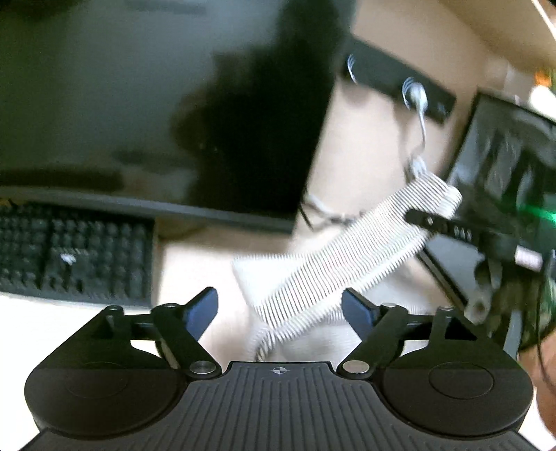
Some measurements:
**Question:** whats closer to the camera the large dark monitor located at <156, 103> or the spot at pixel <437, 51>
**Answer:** The large dark monitor located at <156, 103> is nearer the lens.

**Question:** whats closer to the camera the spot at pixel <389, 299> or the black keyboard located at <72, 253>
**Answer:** The black keyboard located at <72, 253> is nearer the lens.

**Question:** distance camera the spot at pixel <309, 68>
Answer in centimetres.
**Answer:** 21.5 cm, roughly.

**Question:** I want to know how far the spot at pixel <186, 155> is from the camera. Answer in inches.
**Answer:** It's roughly 9.6 in from the lens.

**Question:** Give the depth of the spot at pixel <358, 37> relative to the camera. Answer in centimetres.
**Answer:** 33.6 cm, roughly.

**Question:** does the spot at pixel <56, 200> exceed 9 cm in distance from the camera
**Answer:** Yes

